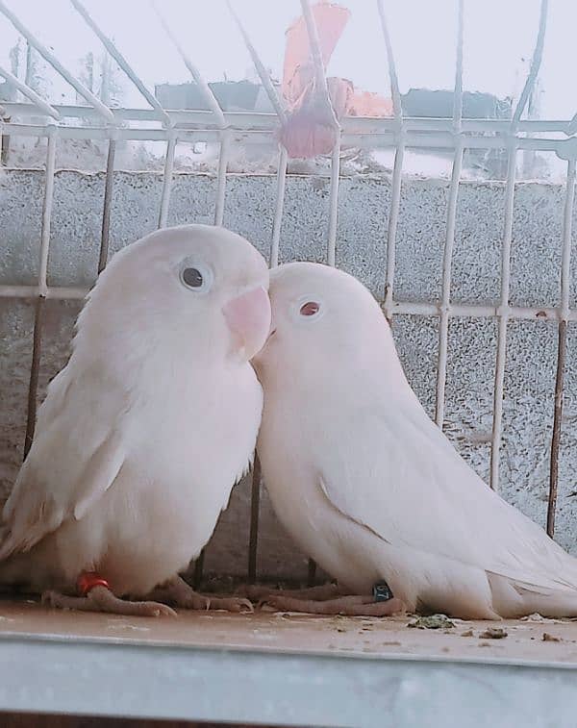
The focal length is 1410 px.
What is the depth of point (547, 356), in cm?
49.1
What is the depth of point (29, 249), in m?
0.495
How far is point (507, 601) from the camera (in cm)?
40.0
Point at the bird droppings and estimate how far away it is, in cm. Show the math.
Pixel: (432, 622)
Edges: (407, 625), (453, 622)
Size in the image = sqrt((453 - 407)**2 + (625 - 622)**2) = 46 px
Real size ~ 1.2 cm
Depth = focal length * real size / size in the image = 1410 * 1.2 / 46 = 36.8 cm
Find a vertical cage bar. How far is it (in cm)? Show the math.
Pixel: (256, 464)
Edges: (248, 580), (283, 149)
Size in the image = sqrt((283 - 248)**2 + (580 - 149)**2) = 432 px
Real size ~ 14.2 cm
Depth = focal length * real size / size in the image = 1410 * 14.2 / 432 = 46.3 cm
